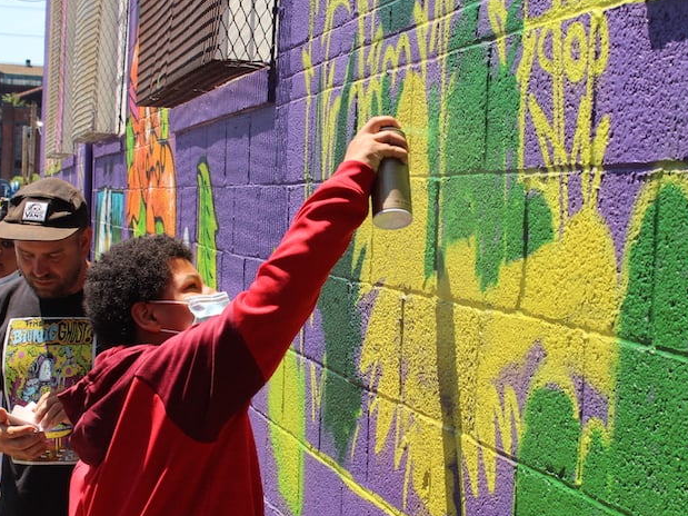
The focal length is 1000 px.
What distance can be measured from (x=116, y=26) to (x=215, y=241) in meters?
4.82

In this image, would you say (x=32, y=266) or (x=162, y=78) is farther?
(x=162, y=78)

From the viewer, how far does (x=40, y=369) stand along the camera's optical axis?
11.1 feet

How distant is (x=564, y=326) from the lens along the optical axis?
2.17m

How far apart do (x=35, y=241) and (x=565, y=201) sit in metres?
1.93

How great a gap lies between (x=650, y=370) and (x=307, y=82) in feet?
7.56

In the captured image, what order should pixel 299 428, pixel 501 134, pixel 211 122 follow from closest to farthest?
pixel 501 134, pixel 299 428, pixel 211 122

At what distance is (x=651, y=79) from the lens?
1938mm

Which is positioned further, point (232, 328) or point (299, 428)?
point (299, 428)

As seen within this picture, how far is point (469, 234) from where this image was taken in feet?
8.56

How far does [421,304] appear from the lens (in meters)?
2.87

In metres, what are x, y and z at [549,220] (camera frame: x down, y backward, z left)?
(-0.08, -2.24, -0.46)

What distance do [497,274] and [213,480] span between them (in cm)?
84

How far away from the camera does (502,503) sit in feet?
7.97

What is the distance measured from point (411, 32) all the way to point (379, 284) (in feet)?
2.58

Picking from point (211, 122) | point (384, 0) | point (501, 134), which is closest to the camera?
point (501, 134)

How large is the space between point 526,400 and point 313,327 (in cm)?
157

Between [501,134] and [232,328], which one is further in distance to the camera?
[501,134]

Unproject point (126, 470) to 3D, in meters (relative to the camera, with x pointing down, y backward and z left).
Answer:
(0.47, -2.22, 0.48)

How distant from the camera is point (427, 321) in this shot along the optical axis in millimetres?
2836

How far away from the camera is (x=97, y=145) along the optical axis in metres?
9.88

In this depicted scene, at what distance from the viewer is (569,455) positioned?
215 cm

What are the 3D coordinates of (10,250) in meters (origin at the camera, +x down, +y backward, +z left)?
(-0.03, -4.67, 1.53)
